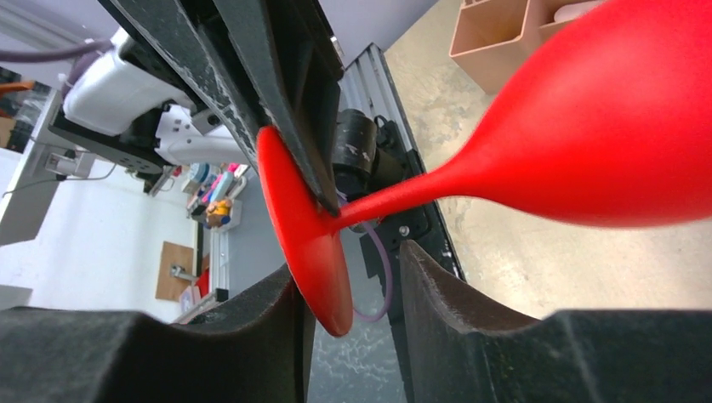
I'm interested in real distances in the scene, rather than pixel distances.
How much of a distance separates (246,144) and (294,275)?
0.164 feet

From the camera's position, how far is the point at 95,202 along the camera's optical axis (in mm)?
2496

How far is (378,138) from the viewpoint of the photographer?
0.568 metres

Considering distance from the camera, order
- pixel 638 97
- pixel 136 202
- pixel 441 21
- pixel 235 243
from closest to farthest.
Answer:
pixel 638 97, pixel 441 21, pixel 235 243, pixel 136 202

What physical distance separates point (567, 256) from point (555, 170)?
28.8 centimetres

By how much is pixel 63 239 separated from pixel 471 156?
2.795 m

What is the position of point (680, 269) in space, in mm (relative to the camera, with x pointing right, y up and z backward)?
(259, -55, -285)

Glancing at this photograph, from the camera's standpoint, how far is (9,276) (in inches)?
77.53

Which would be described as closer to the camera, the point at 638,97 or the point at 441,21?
the point at 638,97

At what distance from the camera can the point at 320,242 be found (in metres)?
0.111

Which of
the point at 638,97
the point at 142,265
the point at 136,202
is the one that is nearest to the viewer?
the point at 638,97

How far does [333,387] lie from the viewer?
0.496 meters

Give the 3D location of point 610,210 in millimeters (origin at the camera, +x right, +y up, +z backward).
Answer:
(76, -3, -107)

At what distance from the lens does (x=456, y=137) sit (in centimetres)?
48.5

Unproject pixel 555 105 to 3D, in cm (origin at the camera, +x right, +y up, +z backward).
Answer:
(5.7, 2.7, -10.4)

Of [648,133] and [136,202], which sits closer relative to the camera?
[648,133]

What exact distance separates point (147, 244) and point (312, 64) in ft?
9.431

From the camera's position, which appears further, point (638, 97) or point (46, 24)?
point (46, 24)

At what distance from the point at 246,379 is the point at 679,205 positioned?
0.389 ft

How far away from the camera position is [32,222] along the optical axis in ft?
3.107

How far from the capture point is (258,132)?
0.118 m

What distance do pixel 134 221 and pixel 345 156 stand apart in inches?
106.77

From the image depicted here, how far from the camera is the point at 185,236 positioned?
9.439 ft
